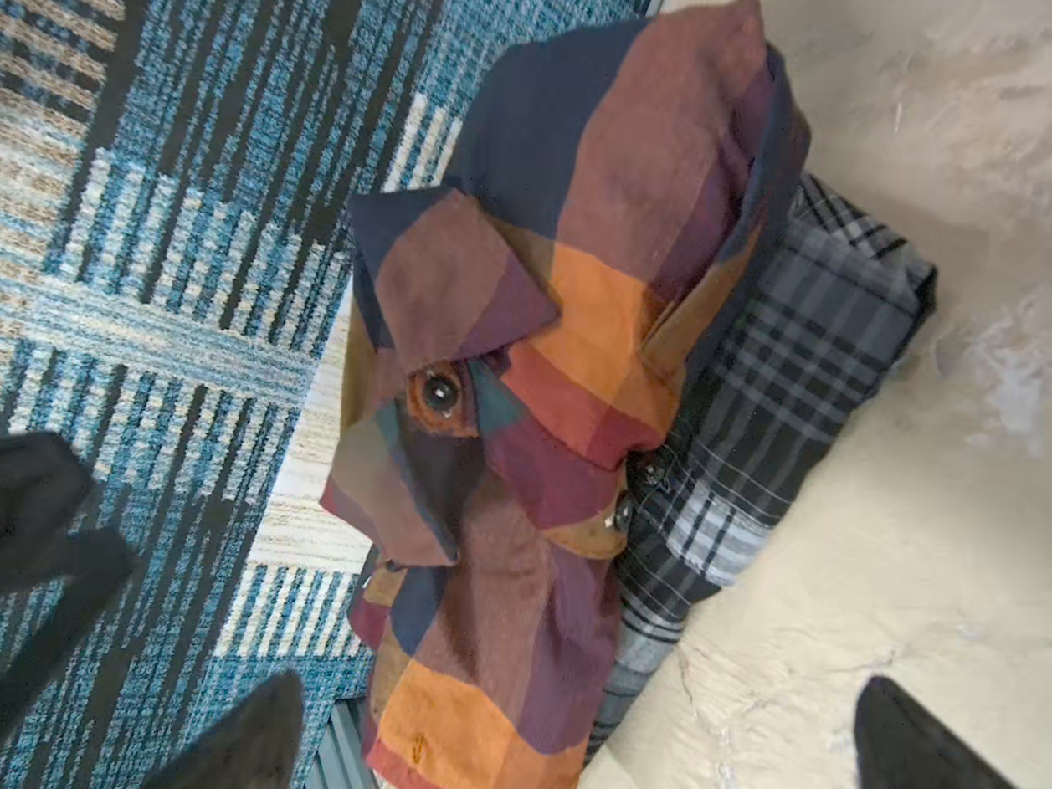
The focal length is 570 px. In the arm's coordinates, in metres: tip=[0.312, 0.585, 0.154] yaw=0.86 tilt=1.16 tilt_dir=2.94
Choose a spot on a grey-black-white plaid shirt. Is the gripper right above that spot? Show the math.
Grey-black-white plaid shirt: pixel (786, 371)
Where the gripper would land: (888, 704)
Offset right in the image ≈ 0.009 m (as if seen from straight overhead; perspective puts the point's pixel left of the landing spot)
Offset up in the image ≈ 0.089 m
Image right, in the arm's axes = (cos(yaw), sin(yaw)) = (cos(0.86), sin(0.86)) = (0.652, 0.758)
Image up, in the arm's axes = (-sin(yaw), cos(yaw)) = (-0.758, 0.652)
Move = offset right × image right + offset up × image up = 0.009 × (0.652, 0.758) + 0.089 × (-0.758, 0.652) = (-0.062, 0.065) m
Goal = tip + move = (0.312, 0.585) + (-0.062, 0.065) = (0.250, 0.650) m
Length of the move = √((-0.062)² + 0.065²) = 0.090 m
Lined up (within 0.02 m)? 0.090 ≥ 0.02, so no
